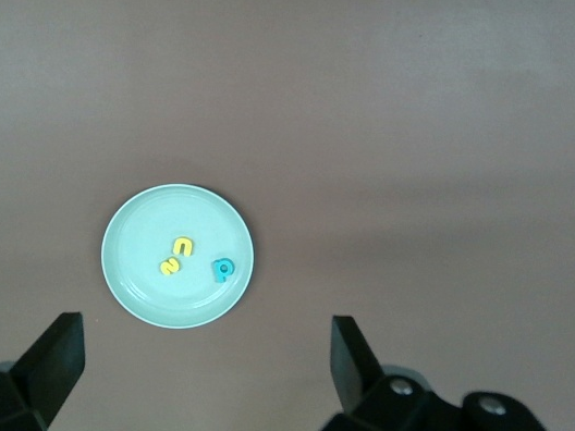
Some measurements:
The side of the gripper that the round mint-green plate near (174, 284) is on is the left.
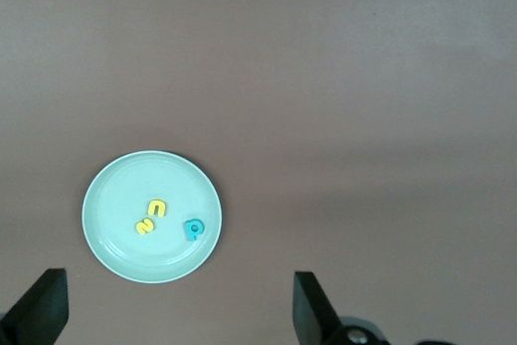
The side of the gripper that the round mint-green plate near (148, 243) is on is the left.
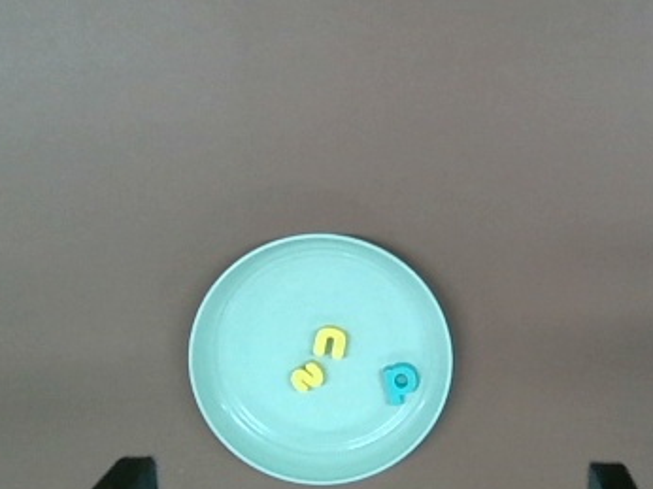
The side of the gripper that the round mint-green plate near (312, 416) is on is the left.
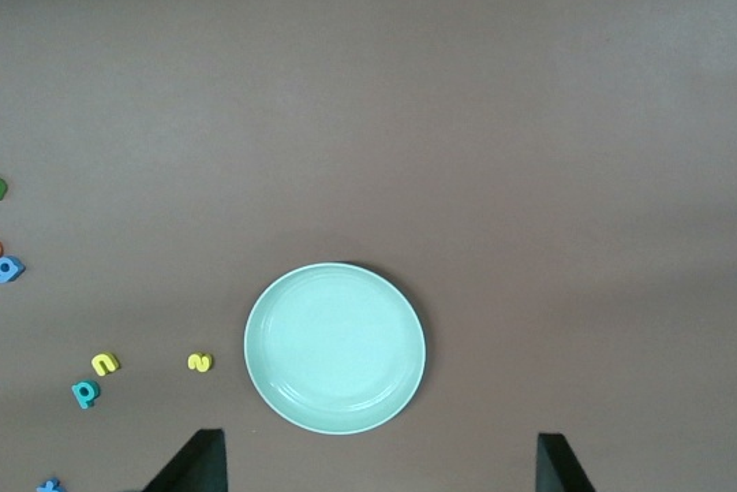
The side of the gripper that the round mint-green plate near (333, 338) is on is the left.
